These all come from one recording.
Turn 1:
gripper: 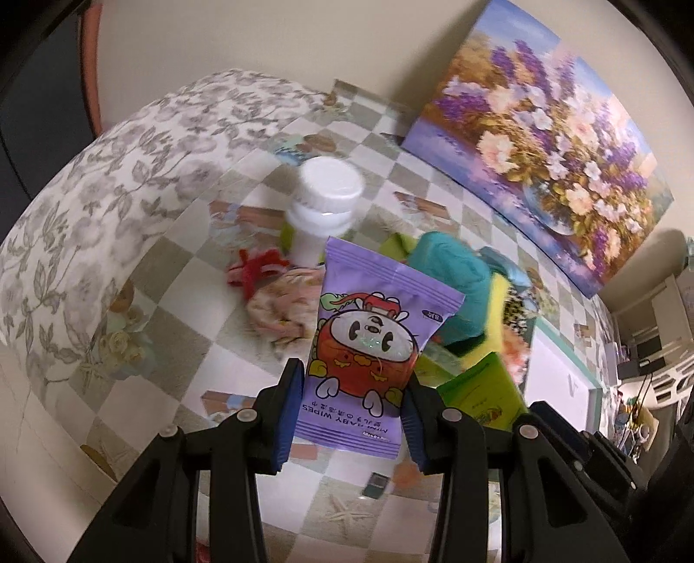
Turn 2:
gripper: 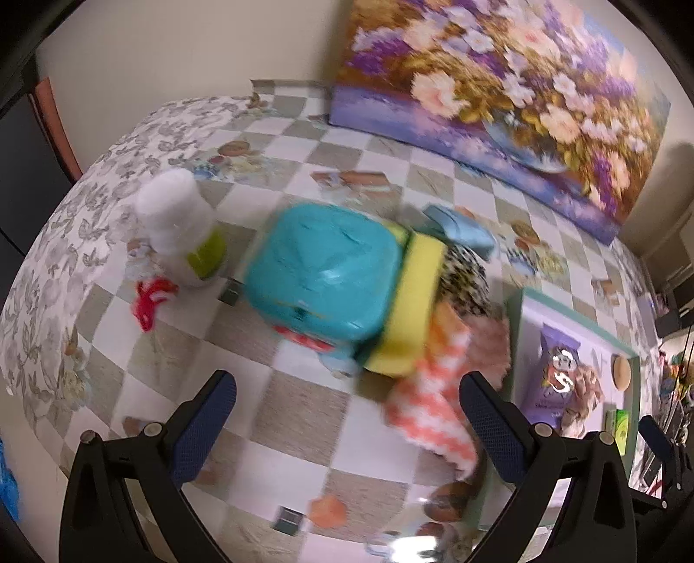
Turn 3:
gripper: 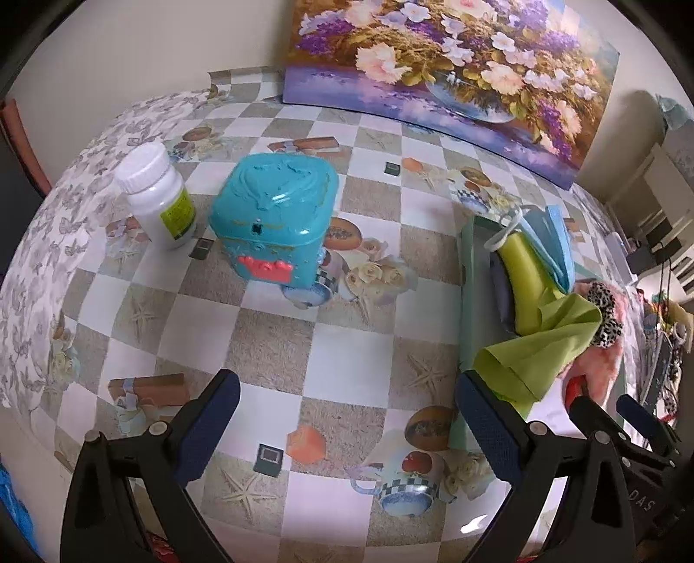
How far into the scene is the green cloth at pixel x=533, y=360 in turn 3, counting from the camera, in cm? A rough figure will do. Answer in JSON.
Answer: {"result_cm": 16}
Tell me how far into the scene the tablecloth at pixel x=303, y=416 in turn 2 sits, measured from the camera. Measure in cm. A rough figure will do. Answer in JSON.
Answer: {"result_cm": 19}
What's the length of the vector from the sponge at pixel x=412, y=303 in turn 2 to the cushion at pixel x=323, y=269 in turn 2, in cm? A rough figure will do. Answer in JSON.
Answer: {"result_cm": 6}
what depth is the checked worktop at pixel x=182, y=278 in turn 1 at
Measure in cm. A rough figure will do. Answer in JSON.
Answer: {"result_cm": 22}
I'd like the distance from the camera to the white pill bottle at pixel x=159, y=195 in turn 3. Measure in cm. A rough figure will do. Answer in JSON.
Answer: {"result_cm": 17}
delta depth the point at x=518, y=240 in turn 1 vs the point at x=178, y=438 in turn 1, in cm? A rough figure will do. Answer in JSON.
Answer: {"result_cm": 36}
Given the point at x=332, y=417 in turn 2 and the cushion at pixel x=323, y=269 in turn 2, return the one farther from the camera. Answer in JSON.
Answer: {"result": "point at x=332, y=417 in turn 2"}
